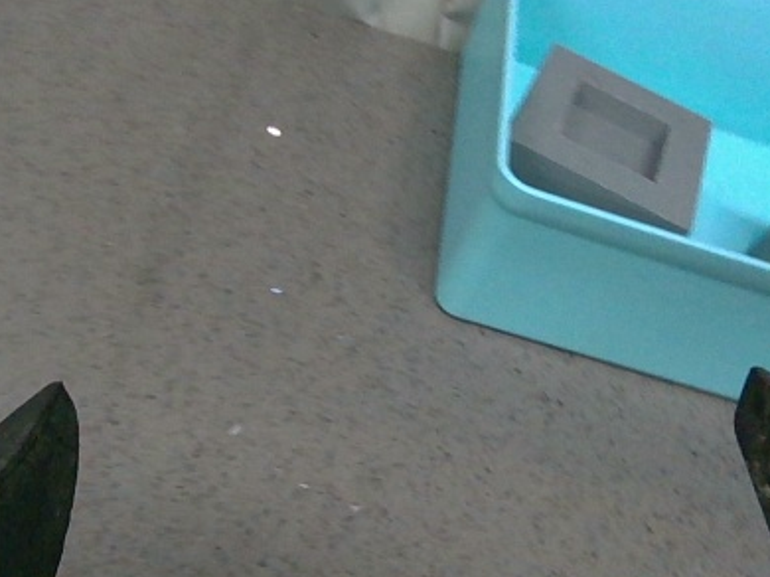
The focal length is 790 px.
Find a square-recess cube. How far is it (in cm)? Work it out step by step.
Pixel: (603, 141)
Endpoints: (522, 108), (702, 168)
Span in the image = sqrt((702 - 522)**2 + (168 - 108)**2) = 190 px
Actual span ~ 9.0 cm
Depth = focal length * actual span / span in the image = 790 * 9.0 / 190 = 37.4 cm
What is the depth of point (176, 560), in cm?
28.8
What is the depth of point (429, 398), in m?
0.357
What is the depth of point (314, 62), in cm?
48.7
